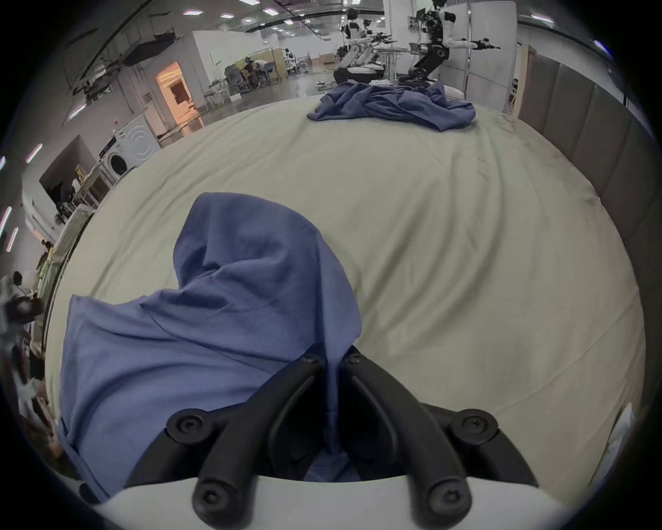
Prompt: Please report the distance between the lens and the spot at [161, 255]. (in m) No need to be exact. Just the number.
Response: 0.17

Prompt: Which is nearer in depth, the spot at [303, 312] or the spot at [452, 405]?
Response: spot at [452, 405]

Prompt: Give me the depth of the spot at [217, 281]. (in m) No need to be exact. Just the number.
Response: 0.19

